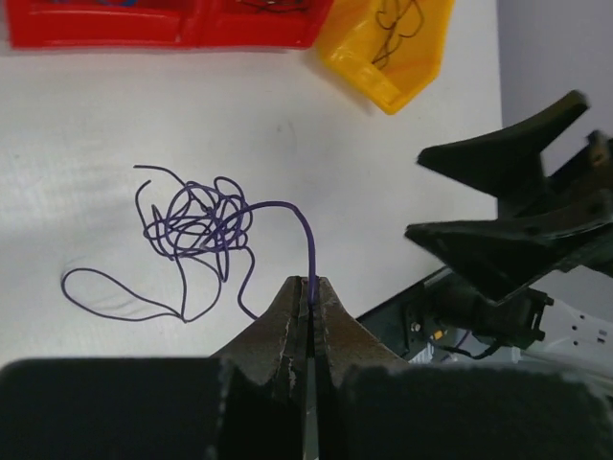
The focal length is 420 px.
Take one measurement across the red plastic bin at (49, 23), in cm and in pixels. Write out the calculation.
Actual span ~ 23.5 cm
Opposite edges: (9, 24), (322, 24)
Apparent span = 322 - 9 = 313 px
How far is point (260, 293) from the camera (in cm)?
41.1
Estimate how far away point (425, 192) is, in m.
0.591
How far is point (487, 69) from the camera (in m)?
0.685
